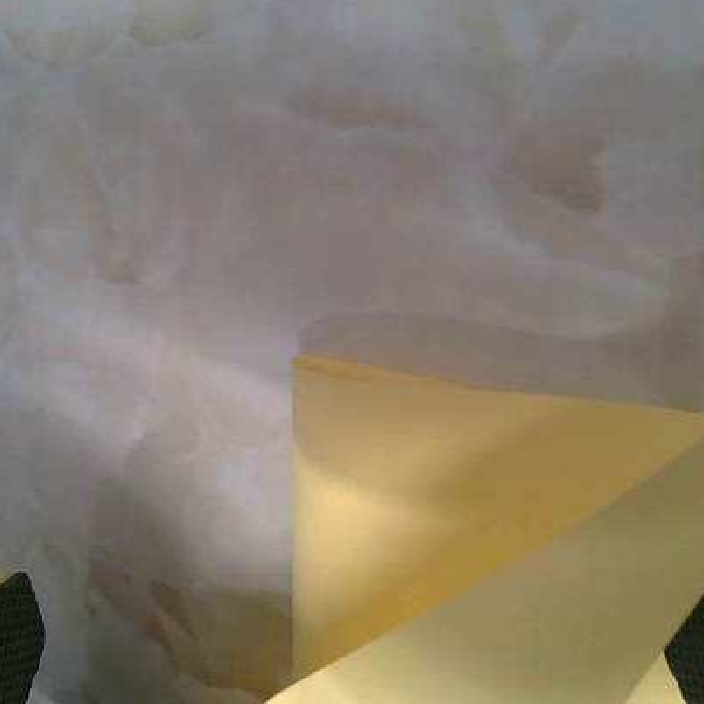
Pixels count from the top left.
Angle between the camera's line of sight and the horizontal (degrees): 57
